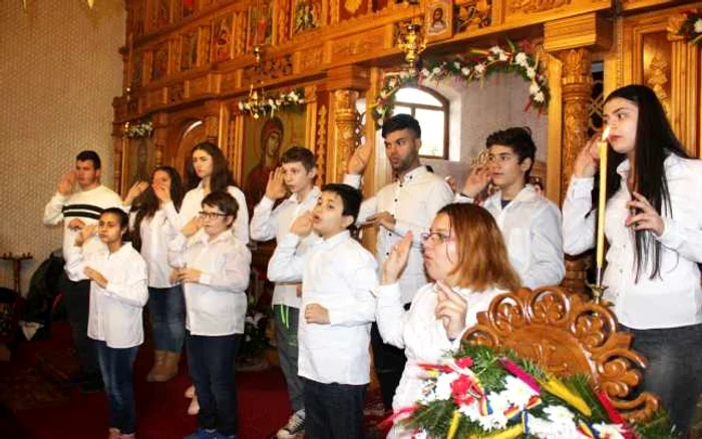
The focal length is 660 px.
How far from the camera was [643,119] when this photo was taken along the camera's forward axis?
244 cm

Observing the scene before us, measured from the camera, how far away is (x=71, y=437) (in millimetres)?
4555

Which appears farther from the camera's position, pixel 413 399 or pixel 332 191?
pixel 332 191

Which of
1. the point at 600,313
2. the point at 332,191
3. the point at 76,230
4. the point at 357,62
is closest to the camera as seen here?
the point at 600,313

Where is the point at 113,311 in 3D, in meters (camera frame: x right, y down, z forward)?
(-1.45, 0.56, 4.07)

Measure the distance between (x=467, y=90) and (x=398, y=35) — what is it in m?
3.30

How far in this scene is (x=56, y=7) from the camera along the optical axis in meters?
10.6

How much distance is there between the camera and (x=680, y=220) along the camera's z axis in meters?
2.41

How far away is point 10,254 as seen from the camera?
10031mm

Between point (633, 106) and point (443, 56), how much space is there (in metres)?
3.32

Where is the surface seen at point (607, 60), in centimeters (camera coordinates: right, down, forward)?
(173, -107, 448)

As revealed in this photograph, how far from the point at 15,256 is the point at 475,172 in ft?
28.2

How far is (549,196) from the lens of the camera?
4.65 meters

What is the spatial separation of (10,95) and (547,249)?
375 inches

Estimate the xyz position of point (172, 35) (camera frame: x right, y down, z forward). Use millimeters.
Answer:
(-2619, -2707, 9766)

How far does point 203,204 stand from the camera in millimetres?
4215

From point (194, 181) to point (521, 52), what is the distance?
114 inches

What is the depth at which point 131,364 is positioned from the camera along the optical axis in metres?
4.17

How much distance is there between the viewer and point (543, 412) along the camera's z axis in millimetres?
1516

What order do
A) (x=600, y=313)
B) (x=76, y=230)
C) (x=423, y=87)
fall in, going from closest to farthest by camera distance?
(x=600, y=313) < (x=76, y=230) < (x=423, y=87)

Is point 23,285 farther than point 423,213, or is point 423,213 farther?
point 23,285

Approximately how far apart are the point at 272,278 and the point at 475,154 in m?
5.29

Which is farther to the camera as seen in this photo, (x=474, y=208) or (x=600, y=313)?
(x=474, y=208)
